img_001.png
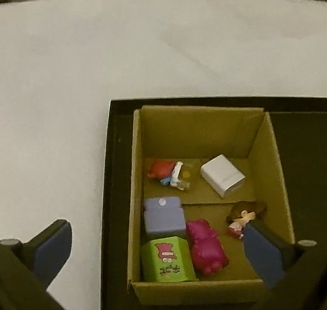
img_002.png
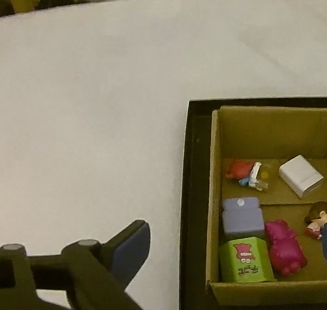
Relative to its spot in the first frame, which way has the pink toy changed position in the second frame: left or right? right
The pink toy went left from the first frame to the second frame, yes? no
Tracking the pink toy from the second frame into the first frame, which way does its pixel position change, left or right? left
